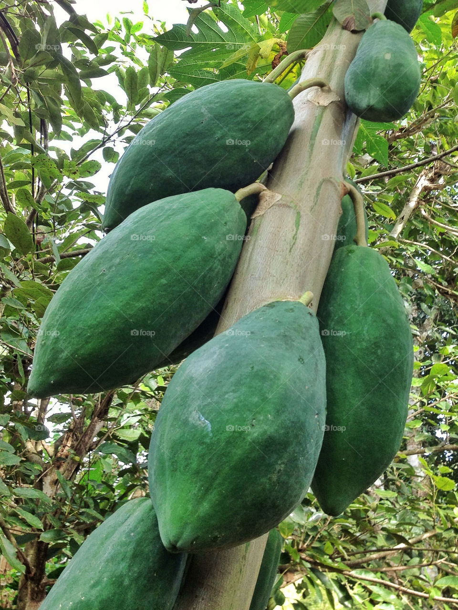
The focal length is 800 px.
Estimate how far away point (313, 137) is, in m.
0.908
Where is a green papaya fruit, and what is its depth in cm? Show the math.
Position in the image: (361, 376)
Opposite edges: (342, 511), (368, 248)
Size in pixels = sqrt((368 - 342)^2 + (511 - 248)^2) = 264 px
Physical size: about 27.5 cm
Distance = focal length * physical size / size in pixels = 800 * 27.5 / 264 = 83.3 cm
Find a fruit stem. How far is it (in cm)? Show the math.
Position in the image: (358, 214)
Opposite edges: (351, 184), (362, 245)
Size in pixels = sqrt((362 - 351)^2 + (245 - 184)^2) = 62 px
Physical size: about 7.2 cm
Distance = focal length * physical size / size in pixels = 800 * 7.2 / 62 = 92.9 cm
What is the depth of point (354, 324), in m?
0.844
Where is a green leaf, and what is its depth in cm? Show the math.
Position in the image: (71, 81)
Opposite edges: (62, 55), (78, 106)
Size in pixels = sqrt((78 - 62)^2 + (106 - 55)^2) = 53 px
Physical size: about 9.0 cm
Distance = focal length * physical size / size in pixels = 800 * 9.0 / 53 = 135.8 cm
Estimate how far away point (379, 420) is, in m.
0.814
